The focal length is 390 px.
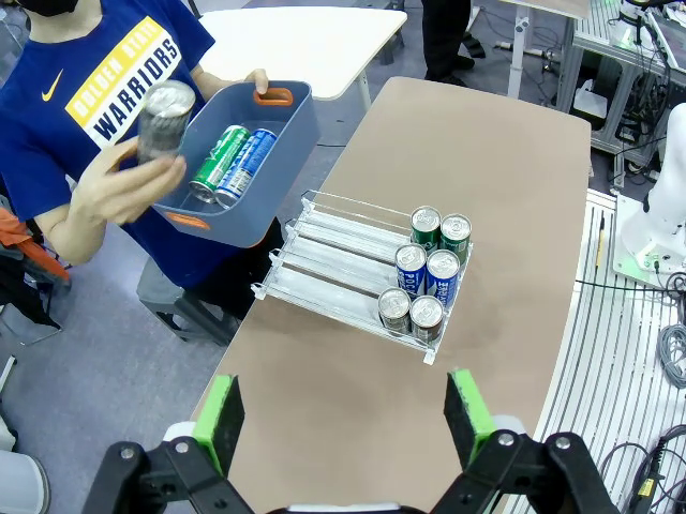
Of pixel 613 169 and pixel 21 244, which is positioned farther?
pixel 613 169

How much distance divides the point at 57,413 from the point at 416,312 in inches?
86.66

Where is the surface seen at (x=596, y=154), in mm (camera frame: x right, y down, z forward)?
(1448, -606, 1835)

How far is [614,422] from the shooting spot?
0.627 metres

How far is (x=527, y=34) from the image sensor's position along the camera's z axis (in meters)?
2.328

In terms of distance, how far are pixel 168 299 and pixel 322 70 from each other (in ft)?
3.294

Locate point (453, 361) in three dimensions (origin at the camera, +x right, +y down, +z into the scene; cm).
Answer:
(19.3, 17.9, 64.8)

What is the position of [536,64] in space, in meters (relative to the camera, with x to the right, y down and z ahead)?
(1.388, -1.413, 2.305)

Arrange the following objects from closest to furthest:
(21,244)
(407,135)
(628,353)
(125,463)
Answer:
(125,463) < (628,353) < (407,135) < (21,244)

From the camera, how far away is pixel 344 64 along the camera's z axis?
1141mm

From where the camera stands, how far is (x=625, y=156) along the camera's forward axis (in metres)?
1.683

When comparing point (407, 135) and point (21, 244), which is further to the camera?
point (21, 244)

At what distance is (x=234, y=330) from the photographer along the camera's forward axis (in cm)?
170.7

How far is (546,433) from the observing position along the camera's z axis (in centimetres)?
65.6

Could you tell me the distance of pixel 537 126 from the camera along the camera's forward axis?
2.829 feet

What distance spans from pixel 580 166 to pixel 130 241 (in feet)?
7.600

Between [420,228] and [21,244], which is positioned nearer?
[420,228]

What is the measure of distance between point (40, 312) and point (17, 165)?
1832mm

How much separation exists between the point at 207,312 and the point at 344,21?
1.293 m

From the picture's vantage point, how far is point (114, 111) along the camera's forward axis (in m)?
0.529

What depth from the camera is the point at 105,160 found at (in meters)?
0.414

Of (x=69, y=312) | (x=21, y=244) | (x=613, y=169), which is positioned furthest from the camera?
(x=69, y=312)

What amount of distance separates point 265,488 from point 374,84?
2.423 m
